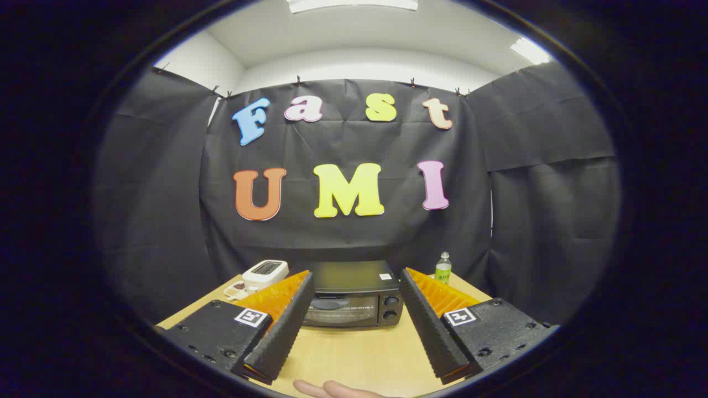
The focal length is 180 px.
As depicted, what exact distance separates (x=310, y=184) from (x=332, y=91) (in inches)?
30.25

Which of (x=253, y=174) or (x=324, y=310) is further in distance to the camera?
(x=253, y=174)

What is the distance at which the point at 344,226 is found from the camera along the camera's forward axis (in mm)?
871

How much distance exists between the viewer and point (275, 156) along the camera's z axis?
89.4 cm

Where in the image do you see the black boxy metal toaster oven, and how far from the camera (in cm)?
(352, 296), 39.0 cm

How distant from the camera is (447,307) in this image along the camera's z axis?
0.078 metres

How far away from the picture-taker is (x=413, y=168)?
935 millimetres

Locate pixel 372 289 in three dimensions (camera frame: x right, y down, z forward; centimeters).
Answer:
(3.5, 23.6, 40.5)

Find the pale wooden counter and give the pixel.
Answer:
(354, 354)

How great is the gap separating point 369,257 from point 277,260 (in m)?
0.467

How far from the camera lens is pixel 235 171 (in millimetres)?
861

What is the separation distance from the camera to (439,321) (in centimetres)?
6.5

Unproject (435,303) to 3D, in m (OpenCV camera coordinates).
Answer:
(0.045, 0.066, 0.086)

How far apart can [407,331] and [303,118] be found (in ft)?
4.149

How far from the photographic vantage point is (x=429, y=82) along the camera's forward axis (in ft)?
3.459

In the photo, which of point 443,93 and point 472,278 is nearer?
point 472,278

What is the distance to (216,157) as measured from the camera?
824 mm

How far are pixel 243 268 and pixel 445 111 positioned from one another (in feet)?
5.705
